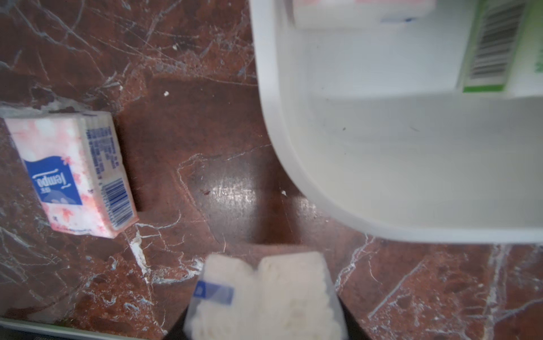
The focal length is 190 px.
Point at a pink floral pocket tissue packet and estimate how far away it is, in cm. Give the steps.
Location: (66, 145)
Opposite edges: (57, 113), (88, 234)
Size in the image = sqrt((88 - 57)**2 + (234 - 113)**2) = 125 px
Real size ~ 7.2 cm
Depth = focal length * real size / size in the image = 190 * 7.2 / 125 = 10.9 cm
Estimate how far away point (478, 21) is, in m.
0.089
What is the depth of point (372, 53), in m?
0.100
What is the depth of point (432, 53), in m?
0.097
